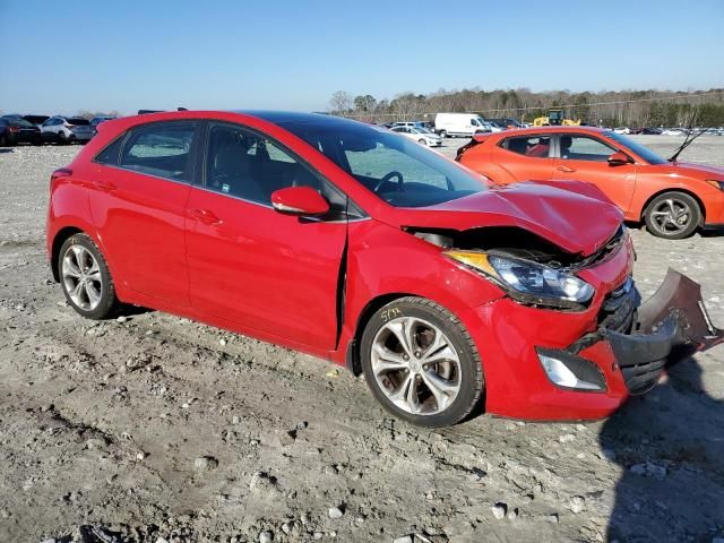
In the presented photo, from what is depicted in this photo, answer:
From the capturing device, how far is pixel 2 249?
23.6 ft

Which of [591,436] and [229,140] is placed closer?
[591,436]

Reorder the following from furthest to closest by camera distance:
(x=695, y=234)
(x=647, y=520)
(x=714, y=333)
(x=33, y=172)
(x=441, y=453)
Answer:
(x=33, y=172), (x=695, y=234), (x=714, y=333), (x=441, y=453), (x=647, y=520)

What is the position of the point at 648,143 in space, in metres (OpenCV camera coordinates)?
(19.18, -8.59, 39.47)

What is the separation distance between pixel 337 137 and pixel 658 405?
254 cm

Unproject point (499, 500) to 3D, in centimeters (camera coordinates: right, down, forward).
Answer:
(60, 100, 258)

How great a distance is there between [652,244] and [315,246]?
5905mm

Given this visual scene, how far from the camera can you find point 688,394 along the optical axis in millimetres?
3484

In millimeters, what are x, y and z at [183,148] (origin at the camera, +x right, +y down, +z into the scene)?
(-1221, -841, 4043)

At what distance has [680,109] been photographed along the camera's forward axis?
76.4 meters

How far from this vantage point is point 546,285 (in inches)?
111

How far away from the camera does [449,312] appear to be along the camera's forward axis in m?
2.92

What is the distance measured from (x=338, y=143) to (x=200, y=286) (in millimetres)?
1292

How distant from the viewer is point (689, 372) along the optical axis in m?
3.76

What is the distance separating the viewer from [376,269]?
10.1 feet

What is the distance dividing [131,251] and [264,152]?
129 cm

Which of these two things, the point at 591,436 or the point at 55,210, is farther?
the point at 55,210

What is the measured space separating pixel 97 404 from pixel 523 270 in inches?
99.7

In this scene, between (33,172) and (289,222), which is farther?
(33,172)

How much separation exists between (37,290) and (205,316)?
104 inches

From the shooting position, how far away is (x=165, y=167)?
13.4 ft

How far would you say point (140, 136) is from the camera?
174 inches

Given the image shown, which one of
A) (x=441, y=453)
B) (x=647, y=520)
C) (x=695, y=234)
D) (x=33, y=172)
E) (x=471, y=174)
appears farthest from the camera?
(x=33, y=172)
